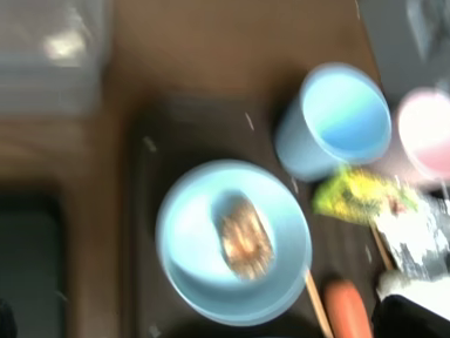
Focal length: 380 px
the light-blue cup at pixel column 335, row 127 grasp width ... 92 mm.
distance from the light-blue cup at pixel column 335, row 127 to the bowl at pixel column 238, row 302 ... 177 mm.
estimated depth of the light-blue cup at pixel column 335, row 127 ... 345 mm.
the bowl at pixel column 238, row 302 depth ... 303 mm.
